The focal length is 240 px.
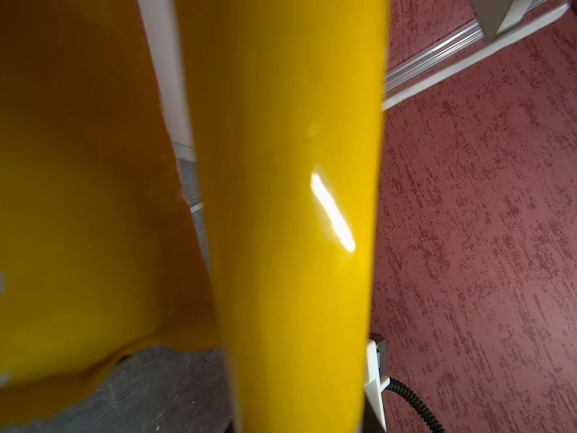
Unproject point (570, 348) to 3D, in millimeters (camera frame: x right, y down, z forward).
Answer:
(574, 251, 456)

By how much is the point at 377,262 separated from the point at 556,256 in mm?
370

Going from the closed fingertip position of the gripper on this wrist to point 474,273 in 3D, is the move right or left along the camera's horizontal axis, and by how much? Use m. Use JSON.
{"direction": "right", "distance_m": 0.432}

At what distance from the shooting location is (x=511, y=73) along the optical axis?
1.790 ft

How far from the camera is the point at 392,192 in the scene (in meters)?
0.65

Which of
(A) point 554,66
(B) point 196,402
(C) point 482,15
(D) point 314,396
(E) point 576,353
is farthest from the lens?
(A) point 554,66

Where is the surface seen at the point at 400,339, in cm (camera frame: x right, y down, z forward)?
(28.8, 29.3, 60.6)

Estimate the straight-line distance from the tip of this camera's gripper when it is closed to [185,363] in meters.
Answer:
0.22

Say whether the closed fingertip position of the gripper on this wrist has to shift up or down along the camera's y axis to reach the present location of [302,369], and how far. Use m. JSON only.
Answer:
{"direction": "up", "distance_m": 0.023}

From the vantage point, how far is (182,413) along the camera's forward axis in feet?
0.80

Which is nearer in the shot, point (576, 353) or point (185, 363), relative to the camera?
point (185, 363)

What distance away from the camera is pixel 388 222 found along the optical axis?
0.65m

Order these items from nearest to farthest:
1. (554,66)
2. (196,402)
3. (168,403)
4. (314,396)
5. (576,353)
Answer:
(314,396) → (168,403) → (196,402) → (576,353) → (554,66)

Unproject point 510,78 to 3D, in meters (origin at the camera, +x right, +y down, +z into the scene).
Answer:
(0.534, -0.309, 0.545)

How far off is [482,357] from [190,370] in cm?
61.8

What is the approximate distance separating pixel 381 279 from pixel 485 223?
0.27m

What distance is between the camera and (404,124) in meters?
0.65

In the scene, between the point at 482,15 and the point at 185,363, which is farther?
the point at 185,363

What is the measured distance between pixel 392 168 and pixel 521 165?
0.914 feet

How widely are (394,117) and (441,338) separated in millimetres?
549

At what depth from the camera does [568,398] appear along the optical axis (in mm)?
451

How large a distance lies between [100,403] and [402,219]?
63.6cm

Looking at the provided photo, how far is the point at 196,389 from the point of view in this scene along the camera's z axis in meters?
0.26

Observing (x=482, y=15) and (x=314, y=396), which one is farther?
(x=482, y=15)

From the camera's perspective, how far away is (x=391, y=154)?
0.66 meters

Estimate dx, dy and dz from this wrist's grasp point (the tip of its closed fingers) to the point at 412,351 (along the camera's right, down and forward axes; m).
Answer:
(0.306, 0.267, 0.496)

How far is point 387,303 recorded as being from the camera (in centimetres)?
62.8
